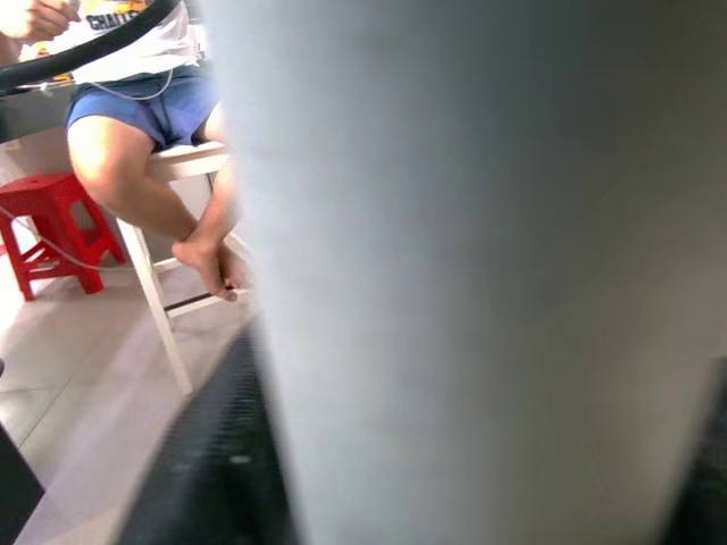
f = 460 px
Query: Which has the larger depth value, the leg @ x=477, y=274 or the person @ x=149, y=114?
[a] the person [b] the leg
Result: a
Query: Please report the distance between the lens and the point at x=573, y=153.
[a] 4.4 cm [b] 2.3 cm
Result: a
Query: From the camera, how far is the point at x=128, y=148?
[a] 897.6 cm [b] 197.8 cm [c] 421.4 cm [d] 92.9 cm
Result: d
